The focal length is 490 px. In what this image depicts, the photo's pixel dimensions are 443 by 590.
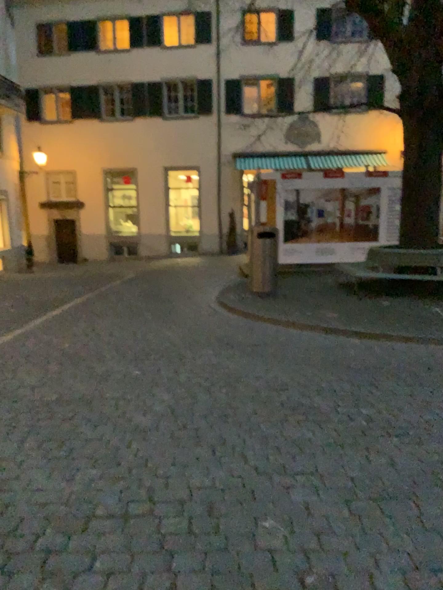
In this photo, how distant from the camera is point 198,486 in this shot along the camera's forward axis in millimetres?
2602

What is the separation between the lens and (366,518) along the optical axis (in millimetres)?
2305

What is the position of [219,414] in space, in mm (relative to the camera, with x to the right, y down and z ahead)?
(-10, 910, 3559)

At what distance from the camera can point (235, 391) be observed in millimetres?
4035

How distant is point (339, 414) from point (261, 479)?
42.2 inches

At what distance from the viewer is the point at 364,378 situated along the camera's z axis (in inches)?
169

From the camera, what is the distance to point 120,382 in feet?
14.0

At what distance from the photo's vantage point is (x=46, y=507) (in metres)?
2.45

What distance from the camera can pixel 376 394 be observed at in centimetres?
391

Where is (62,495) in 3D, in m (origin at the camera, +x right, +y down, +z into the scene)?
(-0.82, 1.07, 2.55)

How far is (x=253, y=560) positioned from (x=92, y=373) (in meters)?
2.83

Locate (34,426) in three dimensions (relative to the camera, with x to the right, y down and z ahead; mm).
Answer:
(-1285, 954, 3418)

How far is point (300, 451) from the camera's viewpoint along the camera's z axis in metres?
2.97

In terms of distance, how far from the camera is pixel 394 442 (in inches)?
121

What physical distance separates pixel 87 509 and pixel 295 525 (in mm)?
1005

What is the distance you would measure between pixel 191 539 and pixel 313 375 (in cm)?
242
